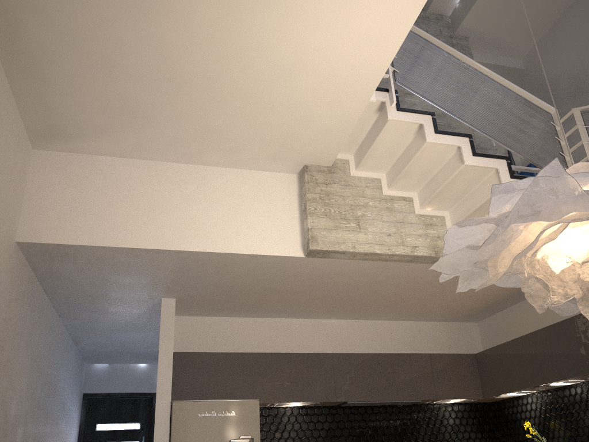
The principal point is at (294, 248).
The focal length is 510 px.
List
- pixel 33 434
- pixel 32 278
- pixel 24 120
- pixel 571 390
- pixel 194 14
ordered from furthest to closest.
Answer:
pixel 571 390
pixel 33 434
pixel 32 278
pixel 24 120
pixel 194 14

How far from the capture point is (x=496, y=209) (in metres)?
1.67

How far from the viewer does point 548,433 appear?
539 cm

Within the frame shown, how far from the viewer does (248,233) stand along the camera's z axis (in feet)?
14.2

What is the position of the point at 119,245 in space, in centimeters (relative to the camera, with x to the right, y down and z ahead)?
(-137, -3, 399)

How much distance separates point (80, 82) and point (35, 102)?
432mm

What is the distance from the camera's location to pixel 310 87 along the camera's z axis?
11.9 ft

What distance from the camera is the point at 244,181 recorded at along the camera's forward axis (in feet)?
14.8

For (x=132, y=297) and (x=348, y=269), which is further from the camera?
(x=132, y=297)

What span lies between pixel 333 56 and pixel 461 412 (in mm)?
4639

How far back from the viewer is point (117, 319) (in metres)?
5.79

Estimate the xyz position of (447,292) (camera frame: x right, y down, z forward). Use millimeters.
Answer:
(1647, 468, 5472)

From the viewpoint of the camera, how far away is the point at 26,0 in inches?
113

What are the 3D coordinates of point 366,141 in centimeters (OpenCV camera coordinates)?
(62, -92, 438)

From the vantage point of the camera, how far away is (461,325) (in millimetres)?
6658

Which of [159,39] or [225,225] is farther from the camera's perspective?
[225,225]

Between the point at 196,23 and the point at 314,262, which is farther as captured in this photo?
the point at 314,262

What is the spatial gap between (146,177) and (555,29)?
15.5 ft

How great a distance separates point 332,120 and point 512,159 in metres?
2.60

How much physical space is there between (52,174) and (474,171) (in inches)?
133

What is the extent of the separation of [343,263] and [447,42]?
9.70 feet

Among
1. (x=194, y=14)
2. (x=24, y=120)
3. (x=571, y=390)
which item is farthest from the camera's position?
(x=571, y=390)

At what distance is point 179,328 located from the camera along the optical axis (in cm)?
573
